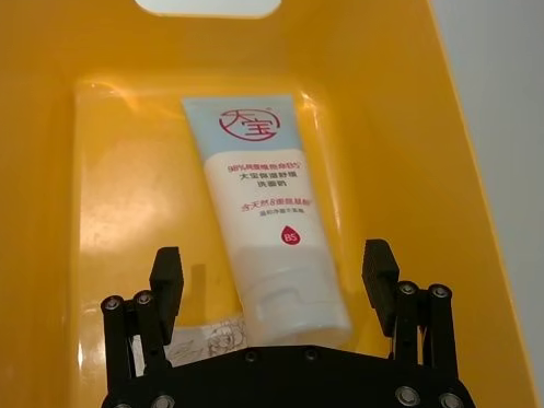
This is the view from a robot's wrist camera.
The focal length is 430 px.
**How far into the scene is the red logo seen at (291, 236), counting from the camera?
[a] 12.3 cm [b] 34.8 cm [c] 24.6 cm [d] 17.4 cm**
c

**From the camera's viewpoint, is point (439, 100) closer in than point (171, 152)?
[a] Yes [b] No**
a

**How far is point (65, 237) from where the picture was taken?
[a] 40.4 cm [b] 68.1 cm [c] 115.0 cm [d] 23.9 cm**
d

**Tell me the distance between point (254, 84) and point (247, 299).
[a] 14.8 cm [b] 53.1 cm [c] 28.1 cm**
a

**Please compare point (169, 65) and point (440, 135) and say which is nearer to the camera.
[a] point (169, 65) [b] point (440, 135)**
b

